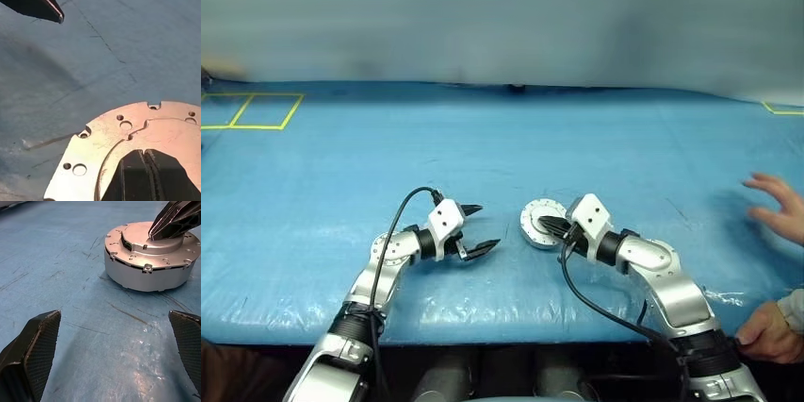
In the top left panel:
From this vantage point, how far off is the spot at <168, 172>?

7.6 cm from the camera.

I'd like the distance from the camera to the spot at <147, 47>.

About 23.5 cm from the camera.

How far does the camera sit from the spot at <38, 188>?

It's about 14.5 cm away.

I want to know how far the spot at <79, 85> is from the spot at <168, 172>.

Just about 13.0 cm.

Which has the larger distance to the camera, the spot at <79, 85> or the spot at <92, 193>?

That would be the spot at <79, 85>.

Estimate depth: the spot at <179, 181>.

Roughly 7.3 cm from the viewpoint.

